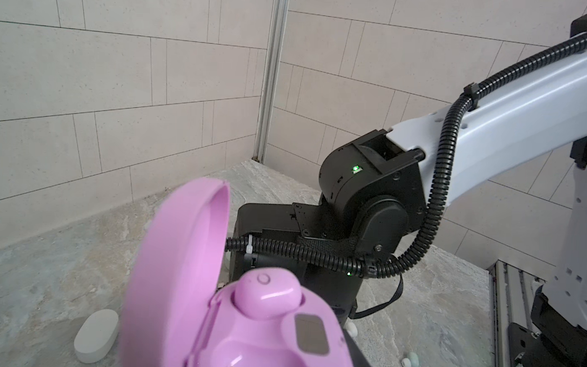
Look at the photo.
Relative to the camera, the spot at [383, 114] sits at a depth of 757 millimetres.
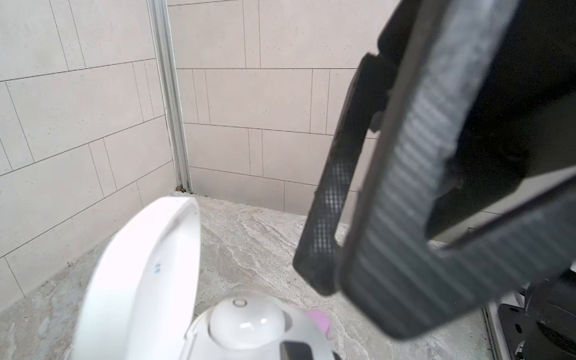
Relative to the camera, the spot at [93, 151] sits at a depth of 613 millimetres.
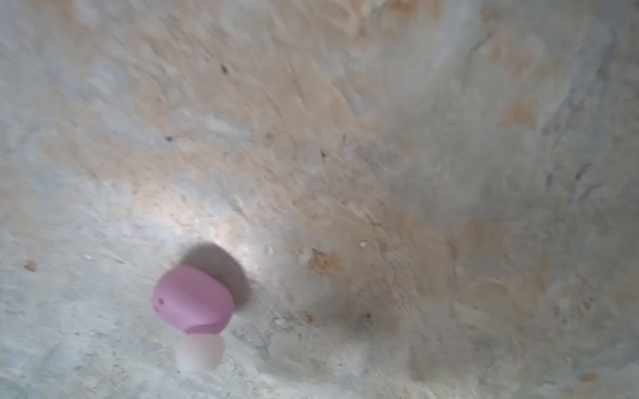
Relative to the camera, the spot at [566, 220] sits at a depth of 82 millimetres.
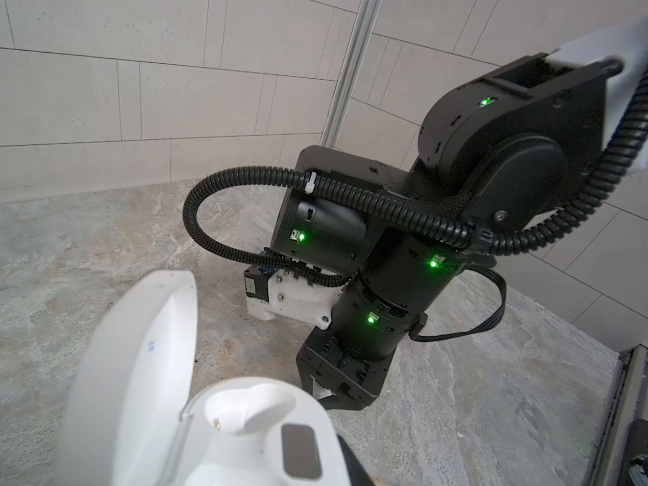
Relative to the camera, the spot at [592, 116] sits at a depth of 189 millimetres.
